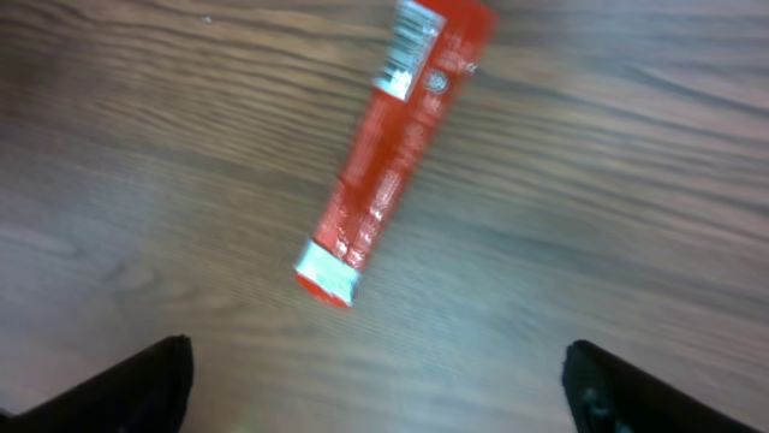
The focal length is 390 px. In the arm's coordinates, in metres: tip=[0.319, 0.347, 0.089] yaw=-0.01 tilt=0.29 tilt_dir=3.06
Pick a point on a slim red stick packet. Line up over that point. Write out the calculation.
Slim red stick packet: pixel (441, 29)
Where the gripper would land: (439, 214)
Error right in the image: about -0.003 m
Error up in the image: about 0.075 m
Image right, in the arm's axes = (cos(yaw), sin(yaw)) = (cos(-0.01), sin(-0.01)) = (1.000, -0.010)
Image up, in the arm's axes = (-sin(yaw), cos(yaw)) = (0.010, 1.000)
Move = error right * image right + error up * image up = -0.003 * (1.000, -0.010) + 0.075 * (0.010, 1.000) = (-0.002, 0.075) m
Target = tip + move = (0.319, 0.347) + (-0.002, 0.075) = (0.317, 0.422) m
Distance to move = sqrt((-0.002)^2 + 0.075^2) = 0.075 m
Lined up already (within 0.02 m)? 0.075 >= 0.02, so no
